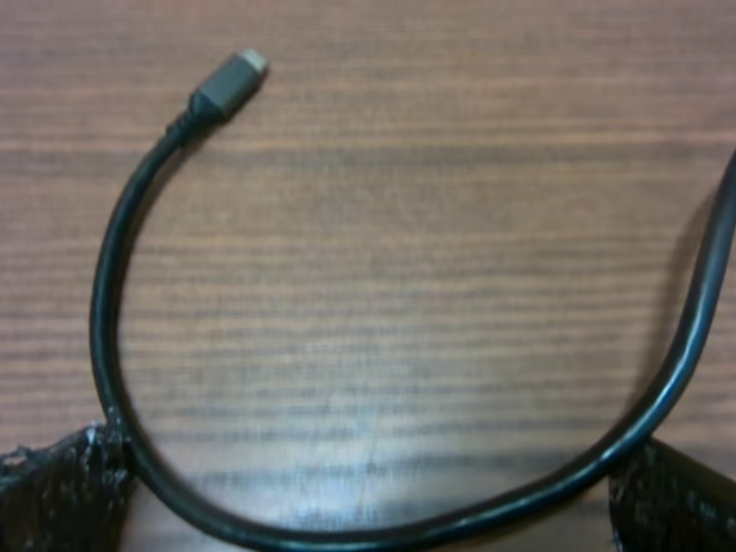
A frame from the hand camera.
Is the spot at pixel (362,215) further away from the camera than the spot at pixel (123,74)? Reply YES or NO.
NO
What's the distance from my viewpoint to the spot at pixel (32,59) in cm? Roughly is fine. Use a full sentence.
In camera coordinates, the spot at pixel (32,59) has a depth of 17 centimetres.
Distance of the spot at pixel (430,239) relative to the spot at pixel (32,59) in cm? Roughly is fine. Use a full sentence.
A string stretched from the spot at pixel (32,59) to the spot at pixel (430,239) would measure 15 centimetres.
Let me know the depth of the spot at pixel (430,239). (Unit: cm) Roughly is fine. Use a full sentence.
The spot at pixel (430,239) has a depth from the camera of 13 centimetres.
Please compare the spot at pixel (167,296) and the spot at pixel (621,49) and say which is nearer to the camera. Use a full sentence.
Weighing the spot at pixel (167,296) against the spot at pixel (621,49) for camera distance, the nearer is the spot at pixel (167,296).
